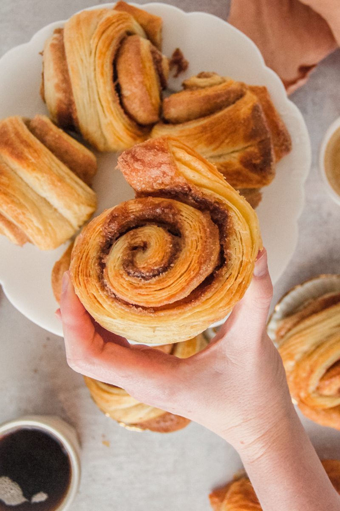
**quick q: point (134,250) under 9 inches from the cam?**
No.

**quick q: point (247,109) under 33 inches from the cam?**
Yes.

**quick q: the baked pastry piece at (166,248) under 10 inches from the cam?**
No.

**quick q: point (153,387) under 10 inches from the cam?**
No.

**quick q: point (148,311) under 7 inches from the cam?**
No.

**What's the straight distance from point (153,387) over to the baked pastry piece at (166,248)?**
4.7 inches.

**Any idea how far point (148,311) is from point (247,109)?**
8.1 inches.

